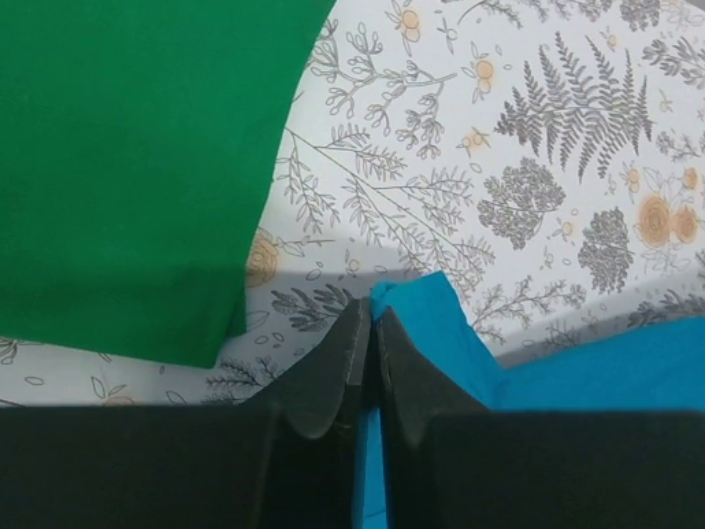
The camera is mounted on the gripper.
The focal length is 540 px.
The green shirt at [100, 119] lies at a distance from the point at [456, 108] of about 7.6 in.
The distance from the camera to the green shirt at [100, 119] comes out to 8.6 in.
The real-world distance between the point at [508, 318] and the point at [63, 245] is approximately 9.9 in.
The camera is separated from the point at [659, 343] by 15.3 in.
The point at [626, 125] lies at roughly 15.1 in from the camera.
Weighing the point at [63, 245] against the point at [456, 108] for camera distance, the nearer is the point at [63, 245].
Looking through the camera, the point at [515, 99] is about 13.2 in away.
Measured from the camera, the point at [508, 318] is 13.4 in away.
